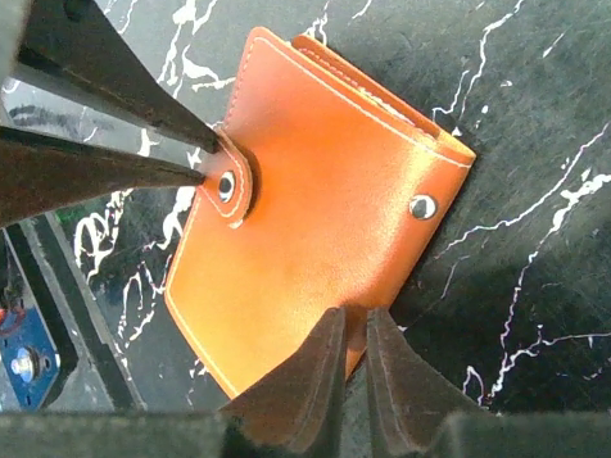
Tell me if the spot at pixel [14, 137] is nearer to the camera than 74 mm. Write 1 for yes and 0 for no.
0

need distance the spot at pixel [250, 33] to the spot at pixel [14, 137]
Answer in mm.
83 mm or so.

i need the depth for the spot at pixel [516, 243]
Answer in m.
About 0.127 m from the camera.

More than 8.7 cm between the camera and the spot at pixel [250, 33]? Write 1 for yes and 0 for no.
1

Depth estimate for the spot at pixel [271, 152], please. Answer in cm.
The depth is 16.5 cm.

